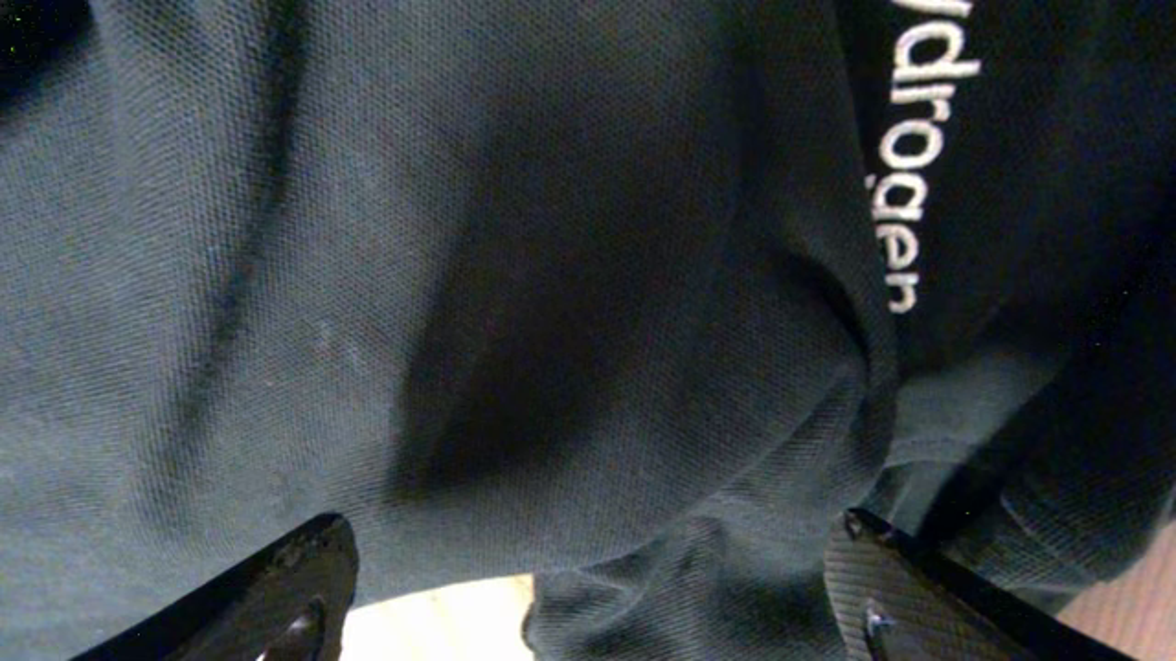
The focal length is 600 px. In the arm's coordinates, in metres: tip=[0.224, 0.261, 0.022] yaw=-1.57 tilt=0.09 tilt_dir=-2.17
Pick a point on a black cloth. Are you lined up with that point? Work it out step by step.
Black cloth: at (471, 278)
Spot straight below the gripper: (583, 500)
Gap right in the picture ≈ -0.018 m
Gap up in the picture ≈ 0.035 m
Picture right, in the arm's axes = (cos(yaw), sin(yaw)) = (cos(-1.57), sin(-1.57)) = (0.001, -1.000)
Picture up, in the arm's axes = (-sin(yaw), cos(yaw)) = (1.000, 0.001)
Move = gap right × picture right + gap up × picture up = -0.018 × (0.001, -1.000) + 0.035 × (1.000, 0.001) = (0.035, 0.018) m
New position = tip + move = (0.224, 0.261) + (0.035, 0.018) = (0.259, 0.279) m
Length of the move = √(0.035² + 0.018²) = 0.039 m
Lined up (within 0.02 m)? 0.039 ≥ 0.02, so no
